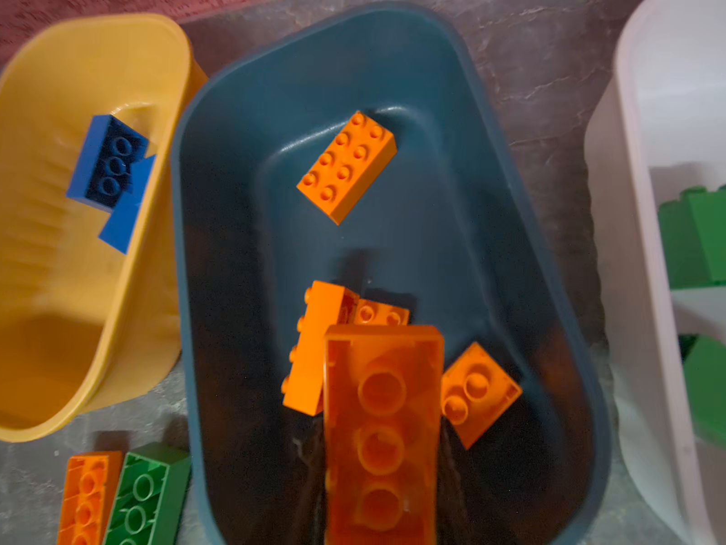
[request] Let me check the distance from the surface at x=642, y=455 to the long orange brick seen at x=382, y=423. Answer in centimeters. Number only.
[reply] 12.4
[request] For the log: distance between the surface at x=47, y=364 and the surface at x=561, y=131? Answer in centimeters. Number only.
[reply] 39.2
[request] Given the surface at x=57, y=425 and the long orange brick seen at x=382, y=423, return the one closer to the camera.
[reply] long orange brick seen at x=382, y=423
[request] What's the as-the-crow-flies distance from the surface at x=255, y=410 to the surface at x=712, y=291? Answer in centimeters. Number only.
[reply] 24.9
